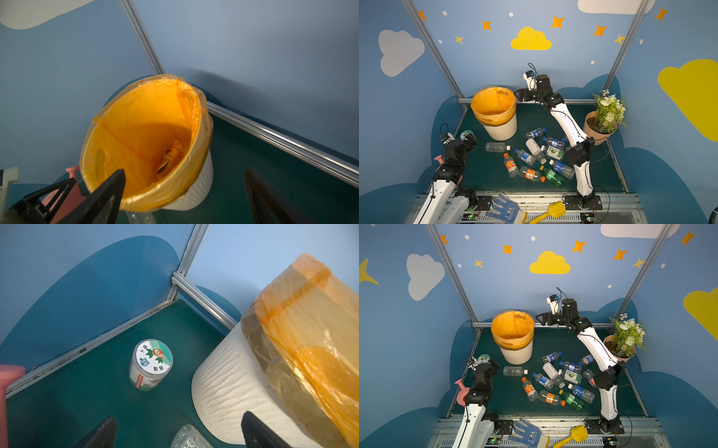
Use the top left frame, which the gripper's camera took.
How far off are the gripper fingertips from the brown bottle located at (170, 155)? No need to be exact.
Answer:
about 0.33 m
